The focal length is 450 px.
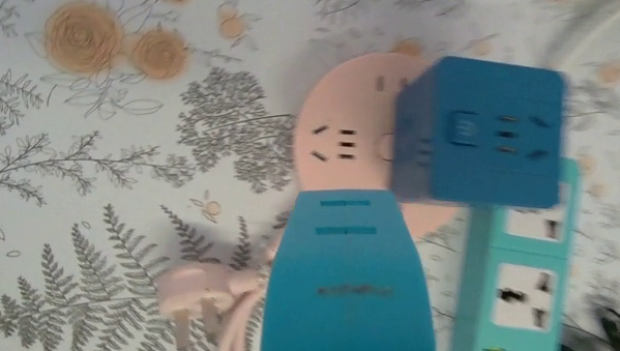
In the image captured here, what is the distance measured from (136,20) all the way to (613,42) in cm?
29.5

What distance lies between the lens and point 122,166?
0.25 metres

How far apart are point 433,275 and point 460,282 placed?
0.65 inches

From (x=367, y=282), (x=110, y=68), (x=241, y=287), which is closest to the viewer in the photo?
(x=367, y=282)

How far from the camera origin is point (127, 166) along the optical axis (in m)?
0.25

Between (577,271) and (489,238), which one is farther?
(577,271)

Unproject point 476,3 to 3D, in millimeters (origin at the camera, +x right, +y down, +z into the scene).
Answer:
(104, -106, 275)

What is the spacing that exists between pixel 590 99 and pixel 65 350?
0.34 m

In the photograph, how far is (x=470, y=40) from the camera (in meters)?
0.27

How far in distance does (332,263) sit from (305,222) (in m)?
0.02

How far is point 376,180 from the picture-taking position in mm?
233

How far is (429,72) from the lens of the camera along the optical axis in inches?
7.35

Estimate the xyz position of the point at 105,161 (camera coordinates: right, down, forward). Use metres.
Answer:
(-0.111, -0.008, 0.250)

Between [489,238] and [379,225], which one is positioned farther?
[489,238]

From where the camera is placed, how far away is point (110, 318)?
24.5 cm

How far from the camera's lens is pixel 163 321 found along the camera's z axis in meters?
0.25

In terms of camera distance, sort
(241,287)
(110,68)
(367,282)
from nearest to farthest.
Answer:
(367,282)
(241,287)
(110,68)

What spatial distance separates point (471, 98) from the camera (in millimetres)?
178

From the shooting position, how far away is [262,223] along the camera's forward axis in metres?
0.26

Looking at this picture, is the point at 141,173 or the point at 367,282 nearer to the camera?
the point at 367,282

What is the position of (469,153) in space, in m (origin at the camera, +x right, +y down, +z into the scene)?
(0.064, -0.009, 0.177)

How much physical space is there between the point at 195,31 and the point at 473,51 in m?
0.17

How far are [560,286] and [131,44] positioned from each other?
10.73 inches
